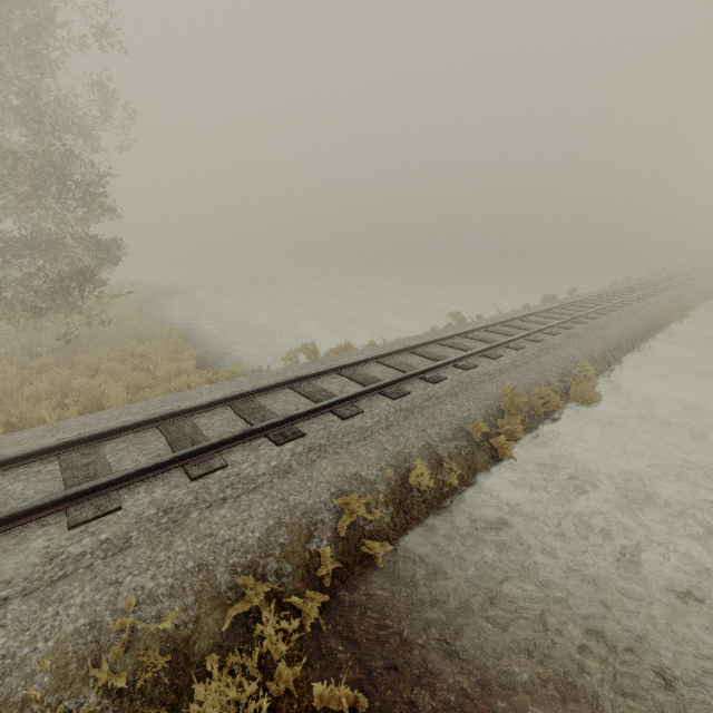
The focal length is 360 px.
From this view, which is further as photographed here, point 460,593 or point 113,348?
point 113,348

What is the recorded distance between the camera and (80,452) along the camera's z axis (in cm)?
568

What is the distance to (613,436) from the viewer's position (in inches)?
332

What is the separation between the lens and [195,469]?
530 cm

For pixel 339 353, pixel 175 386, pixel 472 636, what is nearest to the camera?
pixel 472 636

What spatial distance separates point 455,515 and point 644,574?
8.14ft

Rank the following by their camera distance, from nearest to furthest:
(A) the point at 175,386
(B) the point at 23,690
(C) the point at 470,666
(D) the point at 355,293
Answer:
(B) the point at 23,690 < (C) the point at 470,666 < (A) the point at 175,386 < (D) the point at 355,293

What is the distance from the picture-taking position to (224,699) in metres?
2.88

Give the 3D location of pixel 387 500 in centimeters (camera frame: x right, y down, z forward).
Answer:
(46, 217, 537)

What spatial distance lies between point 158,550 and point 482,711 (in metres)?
3.73

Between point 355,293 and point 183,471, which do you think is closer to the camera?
point 183,471

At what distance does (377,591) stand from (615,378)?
11.2m

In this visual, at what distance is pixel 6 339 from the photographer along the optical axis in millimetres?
11398

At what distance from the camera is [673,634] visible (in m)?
4.00

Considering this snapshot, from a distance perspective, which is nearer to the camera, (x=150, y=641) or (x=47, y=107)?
(x=150, y=641)

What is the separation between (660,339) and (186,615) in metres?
20.4

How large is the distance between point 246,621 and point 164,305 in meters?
21.5

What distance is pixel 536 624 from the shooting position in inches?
160

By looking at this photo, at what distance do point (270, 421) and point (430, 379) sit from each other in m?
4.18

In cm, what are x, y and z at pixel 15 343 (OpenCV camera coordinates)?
(-1107, -42, 1155)

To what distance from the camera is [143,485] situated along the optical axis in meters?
5.04

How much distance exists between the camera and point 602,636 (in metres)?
3.96
